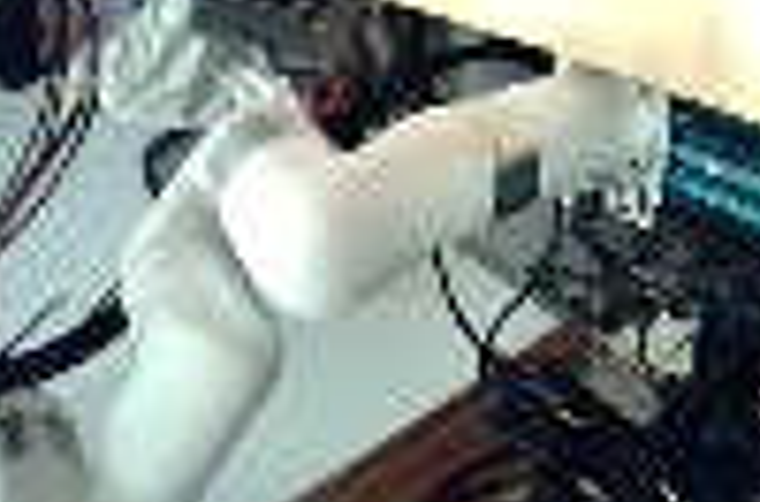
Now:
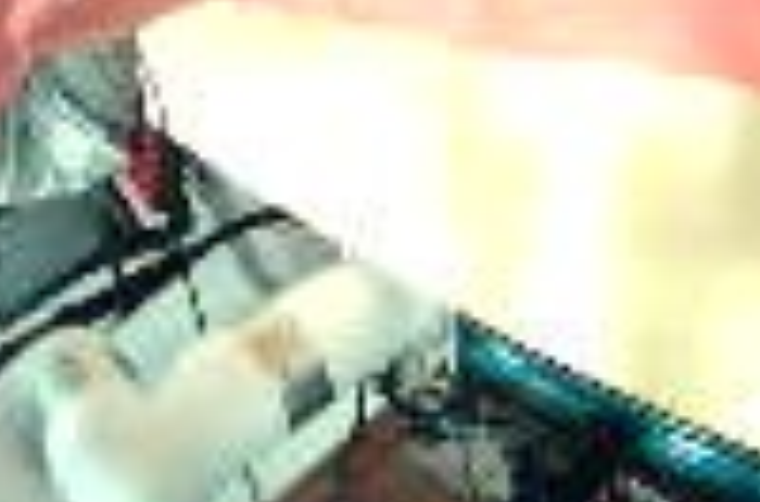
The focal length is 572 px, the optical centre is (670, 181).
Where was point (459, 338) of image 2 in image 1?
[662, 164]
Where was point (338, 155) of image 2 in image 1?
out of view
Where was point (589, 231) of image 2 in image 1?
out of view
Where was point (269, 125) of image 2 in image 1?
out of view
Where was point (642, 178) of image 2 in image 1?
out of view
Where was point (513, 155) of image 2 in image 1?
out of view
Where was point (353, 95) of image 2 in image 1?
out of view
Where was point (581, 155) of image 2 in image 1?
out of view
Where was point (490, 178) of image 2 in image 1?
out of view
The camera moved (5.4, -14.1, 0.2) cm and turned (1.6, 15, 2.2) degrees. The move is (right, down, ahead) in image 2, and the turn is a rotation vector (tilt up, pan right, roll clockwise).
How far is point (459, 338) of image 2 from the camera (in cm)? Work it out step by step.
Match in image 1: (662, 164)
Lens distortion: too large to triangulate
Depth by eye: about 48.5 cm
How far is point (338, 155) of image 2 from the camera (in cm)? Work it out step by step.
Match in image 1: out of view, so can't triangulate
Depth by eye: about 39.6 cm
